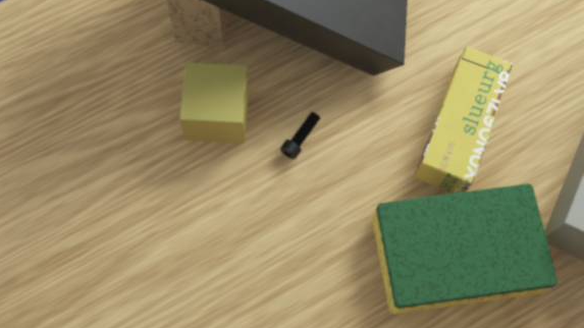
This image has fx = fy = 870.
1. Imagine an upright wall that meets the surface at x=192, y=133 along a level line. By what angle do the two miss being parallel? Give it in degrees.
0 deg
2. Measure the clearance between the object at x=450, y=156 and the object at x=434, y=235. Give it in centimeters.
0.4 cm
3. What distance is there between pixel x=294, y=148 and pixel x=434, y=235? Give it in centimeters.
10.1 cm
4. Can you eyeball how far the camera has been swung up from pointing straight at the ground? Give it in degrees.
17 deg
